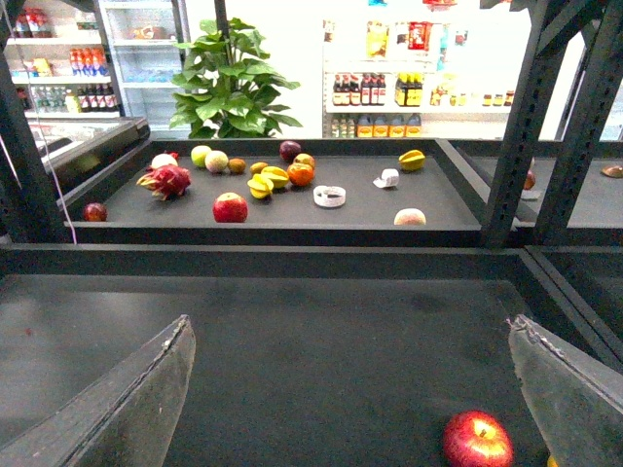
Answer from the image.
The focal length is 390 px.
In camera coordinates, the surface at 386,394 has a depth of 59.8 centimetres.
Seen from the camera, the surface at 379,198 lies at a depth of 117.1 centimetres.
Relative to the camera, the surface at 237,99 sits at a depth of 205.5 centimetres.
